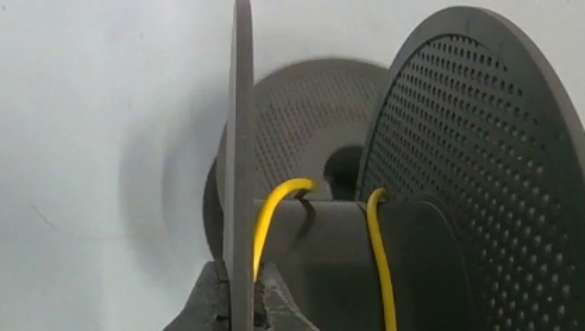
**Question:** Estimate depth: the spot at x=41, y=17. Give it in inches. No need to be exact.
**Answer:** I'd say 19in.

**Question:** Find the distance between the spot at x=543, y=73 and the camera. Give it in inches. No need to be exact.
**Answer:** Depth: 5in.

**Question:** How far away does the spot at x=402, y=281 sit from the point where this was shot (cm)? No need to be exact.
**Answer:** The depth is 17cm.

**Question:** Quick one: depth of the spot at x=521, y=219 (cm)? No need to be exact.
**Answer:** Somewhere near 13cm.

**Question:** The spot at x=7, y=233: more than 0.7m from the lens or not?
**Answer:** No.

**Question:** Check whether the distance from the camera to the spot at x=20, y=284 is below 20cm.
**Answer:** No.

